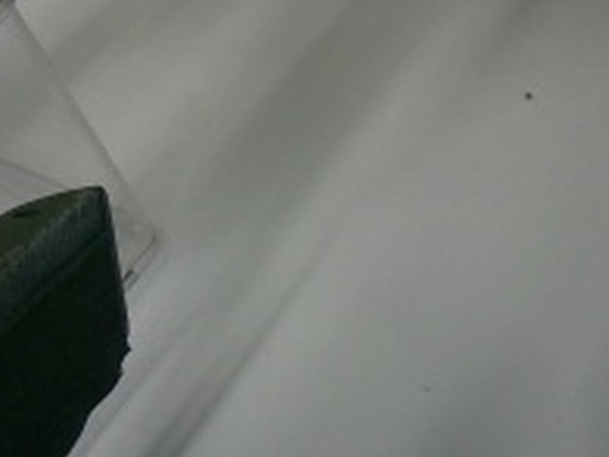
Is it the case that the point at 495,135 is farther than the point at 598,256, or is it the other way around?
the point at 495,135

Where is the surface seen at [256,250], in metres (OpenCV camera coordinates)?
(-0.012, 0.006, 0.181)

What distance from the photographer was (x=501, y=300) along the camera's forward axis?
15.3 cm

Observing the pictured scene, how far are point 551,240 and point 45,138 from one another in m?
0.117

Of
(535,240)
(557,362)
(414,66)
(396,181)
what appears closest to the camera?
(557,362)

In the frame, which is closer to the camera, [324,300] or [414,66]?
[324,300]

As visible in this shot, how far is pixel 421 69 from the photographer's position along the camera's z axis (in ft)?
0.696

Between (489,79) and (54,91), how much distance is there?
0.123 metres

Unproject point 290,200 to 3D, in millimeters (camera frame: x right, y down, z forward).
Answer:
(-3, -8, 190)

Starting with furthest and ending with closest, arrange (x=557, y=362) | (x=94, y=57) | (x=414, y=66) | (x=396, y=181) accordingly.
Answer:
(x=94, y=57) > (x=414, y=66) > (x=396, y=181) > (x=557, y=362)

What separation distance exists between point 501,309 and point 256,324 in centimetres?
5.9

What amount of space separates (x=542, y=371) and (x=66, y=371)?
9.9cm

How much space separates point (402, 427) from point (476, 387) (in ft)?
0.060

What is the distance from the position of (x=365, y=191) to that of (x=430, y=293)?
0.128 ft

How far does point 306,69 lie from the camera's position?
225 mm

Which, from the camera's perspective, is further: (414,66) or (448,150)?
(414,66)

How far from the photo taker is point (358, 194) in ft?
0.607

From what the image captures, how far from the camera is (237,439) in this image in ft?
0.487

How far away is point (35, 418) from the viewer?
76 mm

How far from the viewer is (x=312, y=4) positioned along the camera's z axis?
248 mm

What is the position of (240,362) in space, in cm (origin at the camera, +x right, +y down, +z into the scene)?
(-1.4, 3.2, 16.1)

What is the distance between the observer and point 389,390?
14.6cm

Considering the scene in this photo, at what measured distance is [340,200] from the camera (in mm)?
185
